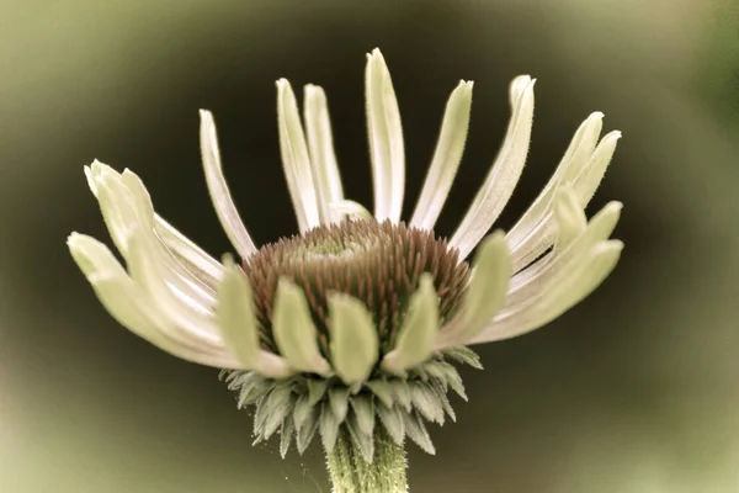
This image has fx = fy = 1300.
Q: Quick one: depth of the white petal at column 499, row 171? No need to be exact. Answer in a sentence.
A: The camera is separated from the white petal at column 499, row 171 by 15 centimetres.
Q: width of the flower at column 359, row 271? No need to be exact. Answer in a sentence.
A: The flower at column 359, row 271 has a width of 5 centimetres.
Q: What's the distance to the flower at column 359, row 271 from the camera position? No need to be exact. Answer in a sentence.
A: From where the picture was taken, the flower at column 359, row 271 is about 13 centimetres away.
